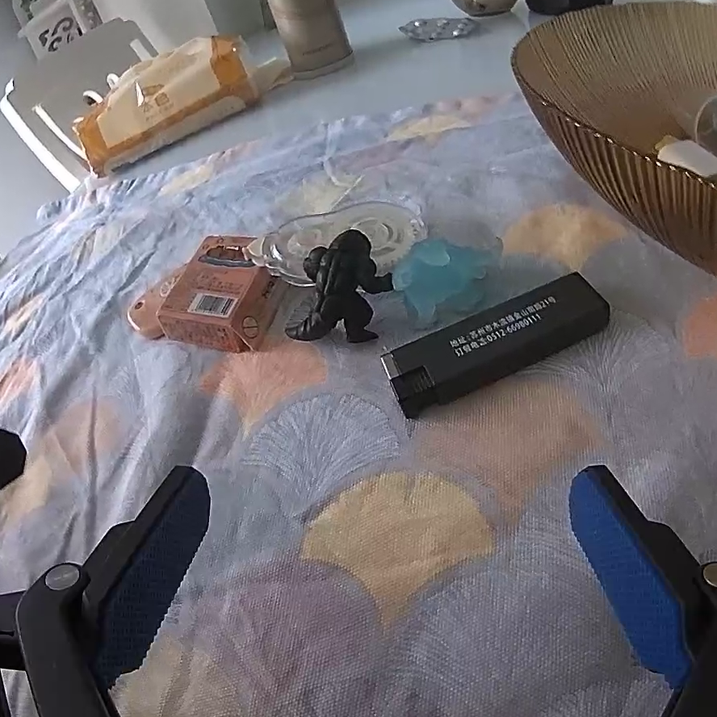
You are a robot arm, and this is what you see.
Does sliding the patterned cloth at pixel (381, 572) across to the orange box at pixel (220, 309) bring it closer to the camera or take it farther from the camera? farther
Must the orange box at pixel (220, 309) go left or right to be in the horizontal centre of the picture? right
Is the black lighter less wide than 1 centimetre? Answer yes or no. no
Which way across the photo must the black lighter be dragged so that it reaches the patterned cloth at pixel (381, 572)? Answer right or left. left
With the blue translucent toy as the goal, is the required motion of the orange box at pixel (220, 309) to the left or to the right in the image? right
